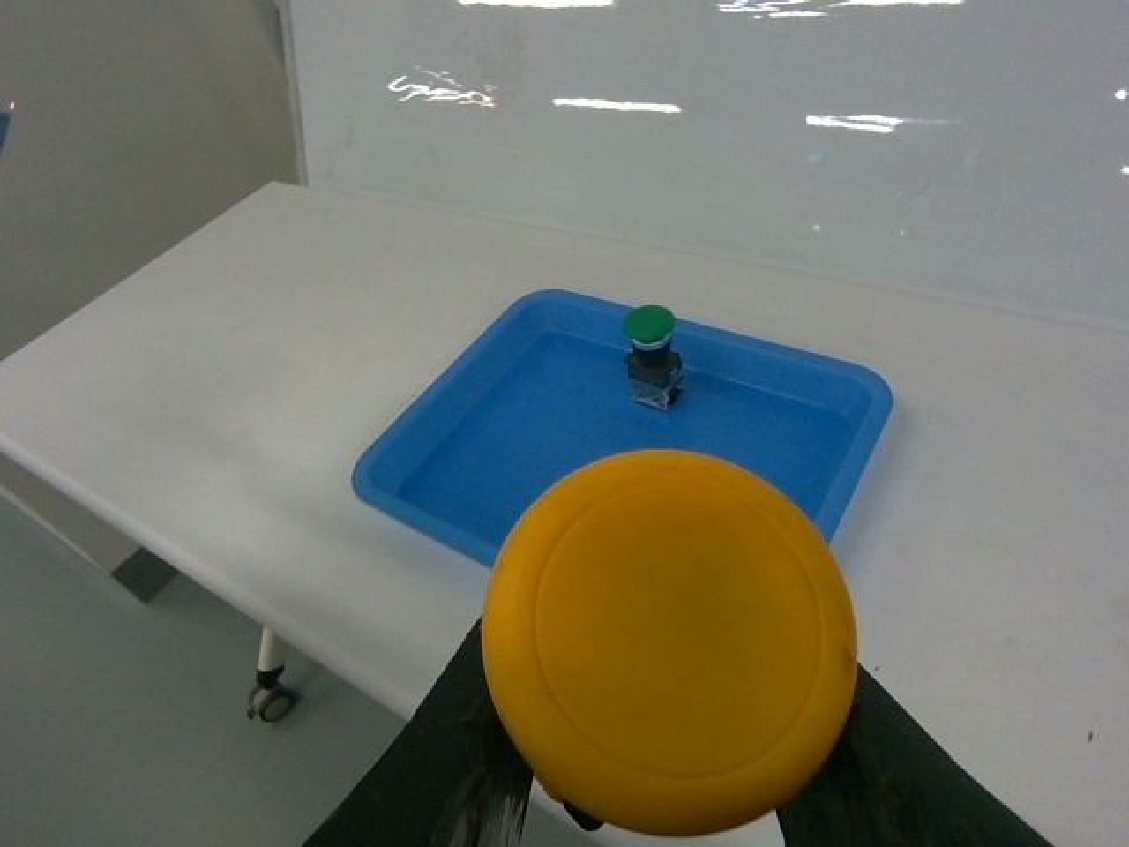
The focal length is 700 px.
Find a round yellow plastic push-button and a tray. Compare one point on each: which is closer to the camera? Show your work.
Round yellow plastic push-button: pixel (667, 622), depth ≈ 7.0 cm
Tray: pixel (535, 404), depth ≈ 57.8 cm
Depths: 7.0 < 57.8
Closer to the camera: round yellow plastic push-button
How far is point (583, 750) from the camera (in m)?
0.065
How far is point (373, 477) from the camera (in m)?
0.524
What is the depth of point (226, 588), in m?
0.510
